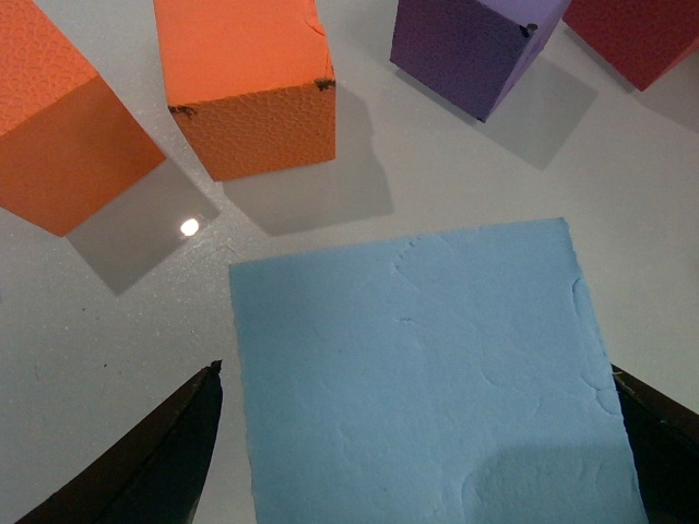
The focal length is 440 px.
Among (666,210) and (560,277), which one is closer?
(560,277)

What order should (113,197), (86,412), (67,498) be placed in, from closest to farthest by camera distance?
(67,498), (86,412), (113,197)

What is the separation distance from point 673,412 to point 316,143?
0.519 ft

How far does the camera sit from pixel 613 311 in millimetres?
200

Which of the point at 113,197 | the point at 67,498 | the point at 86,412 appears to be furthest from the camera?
the point at 113,197

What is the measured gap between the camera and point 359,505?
0.217ft

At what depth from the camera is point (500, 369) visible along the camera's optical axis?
0.073 m

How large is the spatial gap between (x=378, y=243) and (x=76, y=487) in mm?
61

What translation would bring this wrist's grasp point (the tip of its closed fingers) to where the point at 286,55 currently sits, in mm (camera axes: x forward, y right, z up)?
(52, -31, 97)

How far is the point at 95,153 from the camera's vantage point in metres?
0.174

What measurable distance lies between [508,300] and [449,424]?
0.077ft

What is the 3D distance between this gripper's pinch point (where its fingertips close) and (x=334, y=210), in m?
0.118

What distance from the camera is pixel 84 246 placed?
20.0 cm

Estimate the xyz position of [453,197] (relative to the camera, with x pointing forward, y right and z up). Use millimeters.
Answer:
(212, 51, 35)

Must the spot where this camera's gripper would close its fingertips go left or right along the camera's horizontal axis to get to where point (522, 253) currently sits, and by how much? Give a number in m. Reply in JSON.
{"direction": "right", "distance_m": 0.022}

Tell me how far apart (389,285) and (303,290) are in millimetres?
15

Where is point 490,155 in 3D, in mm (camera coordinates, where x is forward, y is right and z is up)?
(218, 71, 57)

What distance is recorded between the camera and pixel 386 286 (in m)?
0.076

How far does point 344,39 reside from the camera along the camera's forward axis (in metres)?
0.233

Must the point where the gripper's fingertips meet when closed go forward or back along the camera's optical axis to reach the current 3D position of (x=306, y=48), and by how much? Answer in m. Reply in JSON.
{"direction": "forward", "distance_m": 0.053}

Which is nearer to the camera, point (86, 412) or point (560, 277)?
point (560, 277)

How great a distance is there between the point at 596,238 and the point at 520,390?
0.551ft

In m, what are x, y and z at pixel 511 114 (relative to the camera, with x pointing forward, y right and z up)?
(0.225, 0.085, 0.080)

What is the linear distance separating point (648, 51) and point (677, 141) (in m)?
0.048

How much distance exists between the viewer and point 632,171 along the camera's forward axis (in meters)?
0.219

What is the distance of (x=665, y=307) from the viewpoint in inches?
7.90

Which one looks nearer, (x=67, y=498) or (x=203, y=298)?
(x=67, y=498)
